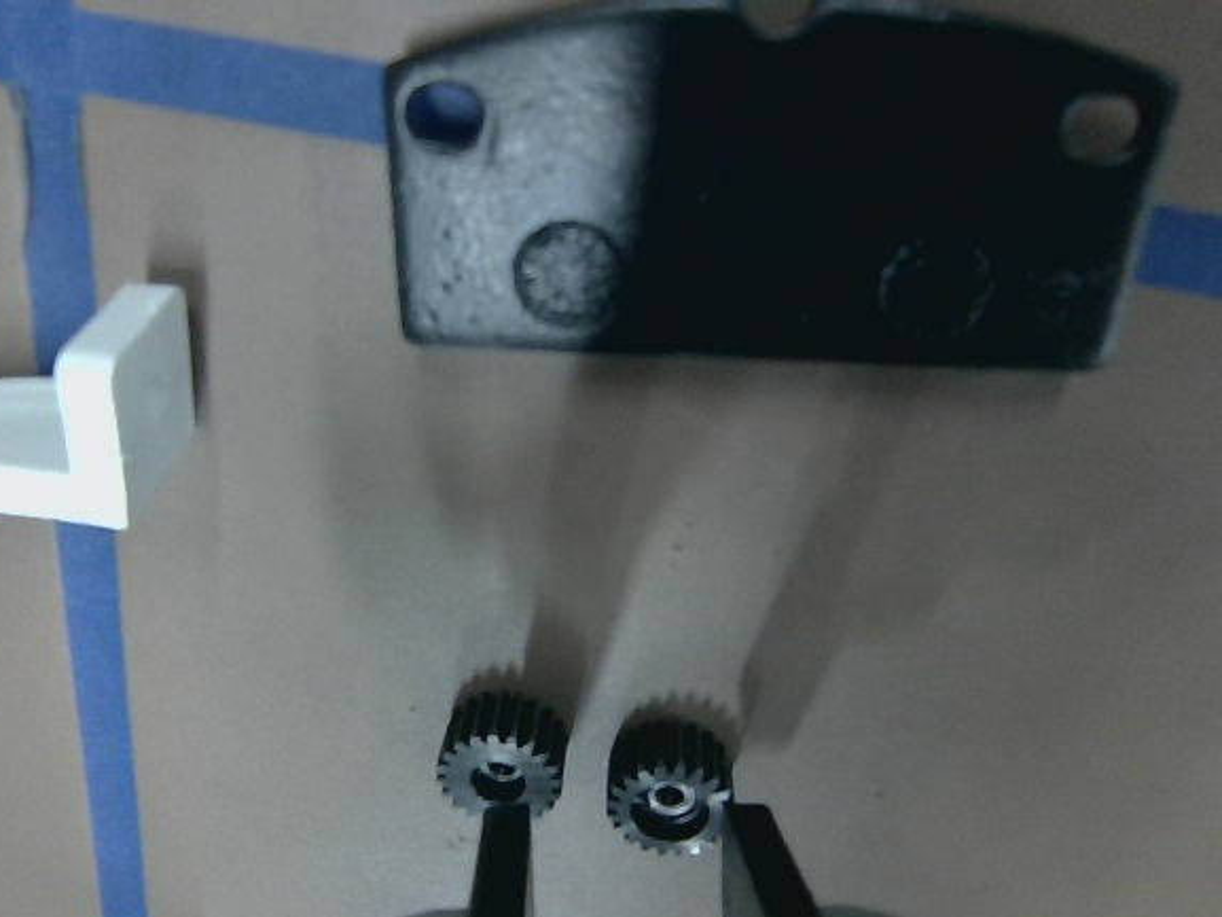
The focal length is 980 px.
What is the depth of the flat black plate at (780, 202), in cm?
11.4
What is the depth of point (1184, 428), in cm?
13.6
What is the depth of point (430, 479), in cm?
15.1
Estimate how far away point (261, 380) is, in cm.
14.5
